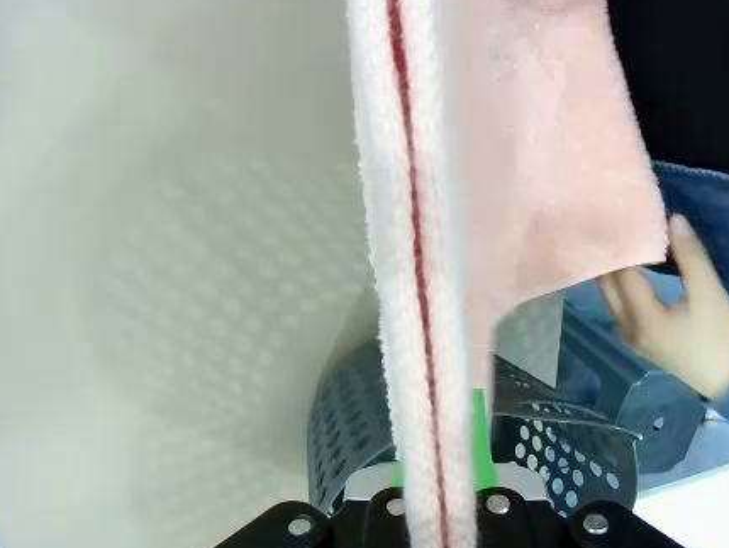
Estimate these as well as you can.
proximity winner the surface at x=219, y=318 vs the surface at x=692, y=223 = the surface at x=692, y=223
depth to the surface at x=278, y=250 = 20 inches
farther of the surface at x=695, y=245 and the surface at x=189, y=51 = the surface at x=189, y=51
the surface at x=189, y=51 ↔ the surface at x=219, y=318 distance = 9 inches
